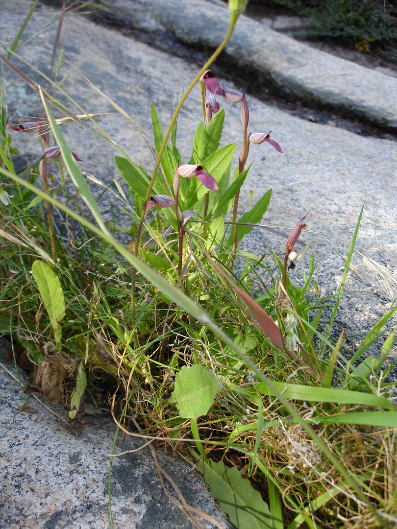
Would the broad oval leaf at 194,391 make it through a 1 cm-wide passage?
No.
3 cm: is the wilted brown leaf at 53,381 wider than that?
No.
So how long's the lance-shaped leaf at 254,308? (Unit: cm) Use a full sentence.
Taking its longest dimension, the lance-shaped leaf at 254,308 measures about 8.2 cm.
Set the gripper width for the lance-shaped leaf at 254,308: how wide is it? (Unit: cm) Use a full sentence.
From the image, the width of the lance-shaped leaf at 254,308 is estimated at 1.1 cm.
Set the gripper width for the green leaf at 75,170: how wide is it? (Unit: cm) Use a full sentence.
The real-world width of the green leaf at 75,170 is close to 0.6 cm.
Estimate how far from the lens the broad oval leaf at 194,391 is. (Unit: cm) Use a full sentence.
The camera is separated from the broad oval leaf at 194,391 by 30.6 cm.
